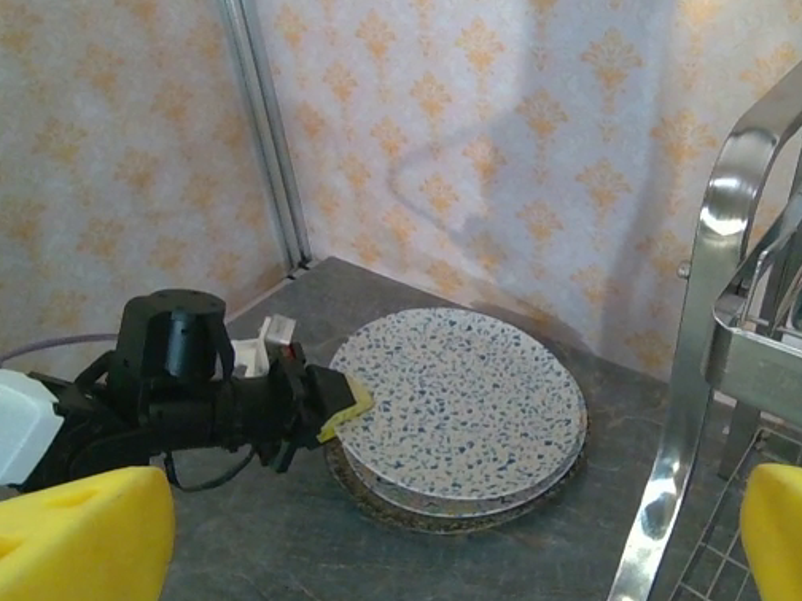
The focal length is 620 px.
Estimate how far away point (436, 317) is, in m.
0.72
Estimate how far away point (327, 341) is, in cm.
79.4
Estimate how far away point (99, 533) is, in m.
0.08
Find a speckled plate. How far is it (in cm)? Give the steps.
Location: (478, 414)
Edge pixels: (376, 405), (584, 405)
Size in pixels = 584 - 376 = 208 px
Real size: about 21.0 cm
Distance = focal length * real size / size in pixels = 620 * 21.0 / 208 = 62.6 cm
